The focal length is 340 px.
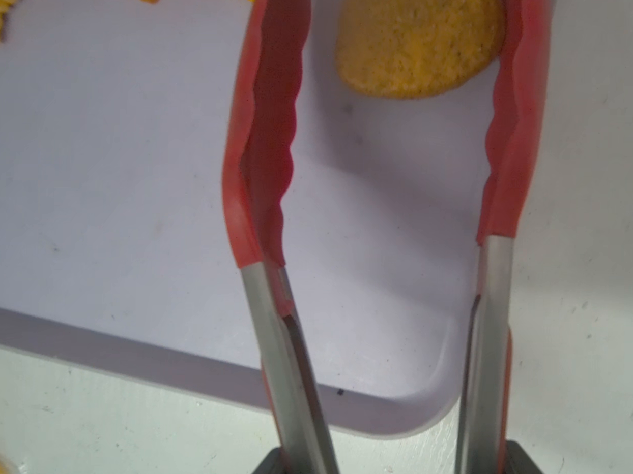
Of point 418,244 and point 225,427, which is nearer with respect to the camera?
point 418,244

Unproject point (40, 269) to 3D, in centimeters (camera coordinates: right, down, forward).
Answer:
(-12.3, 1.5, 17.4)

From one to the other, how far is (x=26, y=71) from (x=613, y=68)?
0.697 ft

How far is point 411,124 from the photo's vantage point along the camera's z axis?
0.118 m

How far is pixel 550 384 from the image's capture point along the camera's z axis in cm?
11.9

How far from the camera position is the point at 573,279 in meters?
0.112

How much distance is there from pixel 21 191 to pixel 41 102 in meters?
0.038

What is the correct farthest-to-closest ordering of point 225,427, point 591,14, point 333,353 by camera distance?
point 225,427 → point 333,353 → point 591,14

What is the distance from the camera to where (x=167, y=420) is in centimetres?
17.3

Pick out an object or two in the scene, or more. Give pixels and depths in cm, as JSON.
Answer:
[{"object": "browner heart cookie", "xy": [420, 32], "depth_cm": 10.5}]

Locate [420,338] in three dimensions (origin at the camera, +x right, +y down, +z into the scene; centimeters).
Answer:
(4.2, 3.8, 13.0)

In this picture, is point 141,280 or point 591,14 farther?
point 141,280

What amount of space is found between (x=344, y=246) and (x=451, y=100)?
2.38 inches

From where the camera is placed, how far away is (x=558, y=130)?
0.107 meters

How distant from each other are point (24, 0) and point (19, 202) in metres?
0.073

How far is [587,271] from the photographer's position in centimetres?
11.1

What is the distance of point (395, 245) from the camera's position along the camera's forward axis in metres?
0.127

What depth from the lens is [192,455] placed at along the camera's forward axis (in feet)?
0.568
